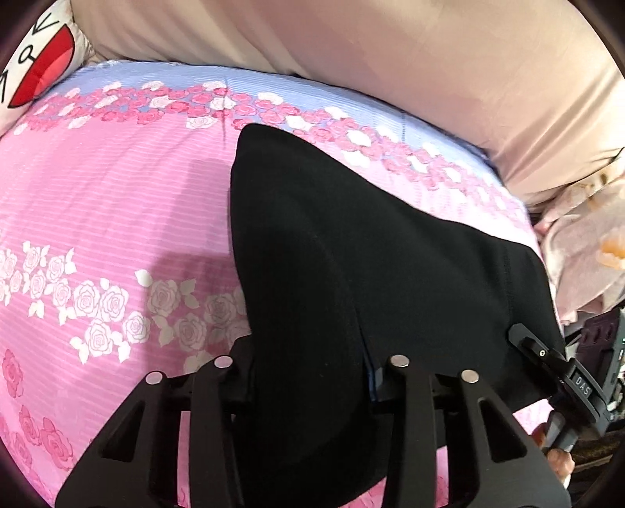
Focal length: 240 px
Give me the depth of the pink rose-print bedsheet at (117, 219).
5.5 in
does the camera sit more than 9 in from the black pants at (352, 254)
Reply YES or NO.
NO
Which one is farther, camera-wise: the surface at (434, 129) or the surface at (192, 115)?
the surface at (434, 129)
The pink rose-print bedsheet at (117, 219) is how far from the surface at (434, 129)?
21.2 in
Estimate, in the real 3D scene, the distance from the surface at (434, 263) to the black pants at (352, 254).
3.0 in
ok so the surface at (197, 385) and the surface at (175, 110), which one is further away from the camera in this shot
the surface at (175, 110)
